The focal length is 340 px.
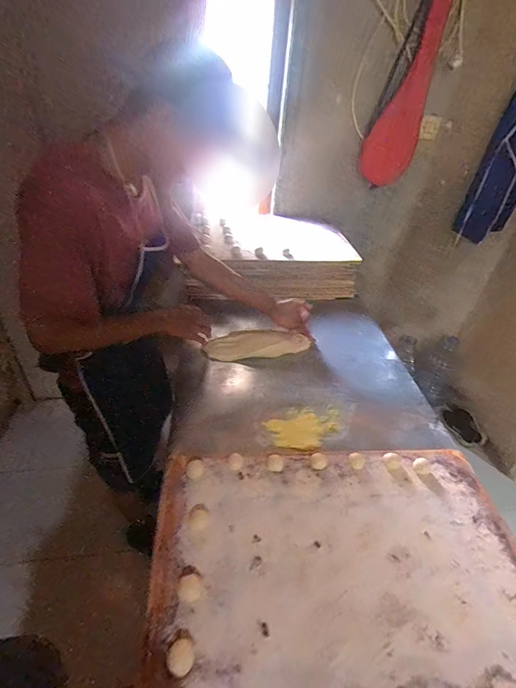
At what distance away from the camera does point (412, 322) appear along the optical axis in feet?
6.632

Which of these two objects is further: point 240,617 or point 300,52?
point 300,52

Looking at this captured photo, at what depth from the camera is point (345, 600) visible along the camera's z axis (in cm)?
50.8

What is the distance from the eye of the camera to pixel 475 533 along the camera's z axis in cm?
60.2

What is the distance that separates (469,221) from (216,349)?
1.395 m

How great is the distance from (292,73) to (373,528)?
158.4cm

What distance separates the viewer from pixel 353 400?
869 mm

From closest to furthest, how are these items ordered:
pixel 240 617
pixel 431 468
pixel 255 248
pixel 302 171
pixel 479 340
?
pixel 240 617
pixel 431 468
pixel 255 248
pixel 302 171
pixel 479 340

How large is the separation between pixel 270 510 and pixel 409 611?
24.6 cm

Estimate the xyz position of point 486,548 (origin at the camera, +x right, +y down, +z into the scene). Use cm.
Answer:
(38.9, 34.8, 58.2)

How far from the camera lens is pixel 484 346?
1862 mm

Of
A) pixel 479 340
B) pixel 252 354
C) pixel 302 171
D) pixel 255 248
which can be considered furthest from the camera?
pixel 479 340

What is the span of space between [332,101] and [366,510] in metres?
1.518

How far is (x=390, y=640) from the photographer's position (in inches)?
18.70

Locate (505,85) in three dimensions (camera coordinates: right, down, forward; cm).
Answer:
(96.7, -100.9, 133.8)

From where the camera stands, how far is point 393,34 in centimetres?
123.8

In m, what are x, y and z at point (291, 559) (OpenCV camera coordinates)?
(0.053, 0.344, 0.546)

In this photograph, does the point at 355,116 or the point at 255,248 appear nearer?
the point at 255,248

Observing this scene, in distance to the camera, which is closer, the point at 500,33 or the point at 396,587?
the point at 396,587

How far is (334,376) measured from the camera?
0.928m

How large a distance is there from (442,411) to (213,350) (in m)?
1.618

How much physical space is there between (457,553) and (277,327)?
684 mm

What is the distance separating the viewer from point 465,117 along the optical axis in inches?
56.11
